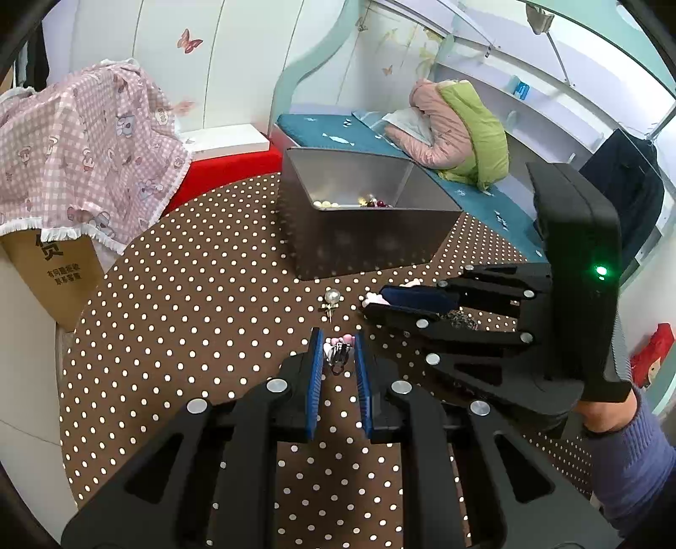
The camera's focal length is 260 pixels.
### What is the distance between the camera and the pearl earring at (332, 300), in inches?
7 inches.

### The spot at pixel (428, 339) to the brown dotted tablecloth at (190, 338), how far, in inches?
6 inches.

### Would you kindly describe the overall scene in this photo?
Black gripper jaws reach over a table in a bedroom, with small jewellery-like pieces and an open box on it. A second black gripper, held by a person in a purple sleeve, comes in from the right. Behind the table is a bed with blue-green bedding and pink and green covers piled on it.

### What's the camera depth reading for the grey metal box at (363, 237), in inches?
7 inches.

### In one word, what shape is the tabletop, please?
Round

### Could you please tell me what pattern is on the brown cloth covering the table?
White polka dots

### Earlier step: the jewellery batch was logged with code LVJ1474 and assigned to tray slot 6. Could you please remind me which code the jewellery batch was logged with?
LVJ1474

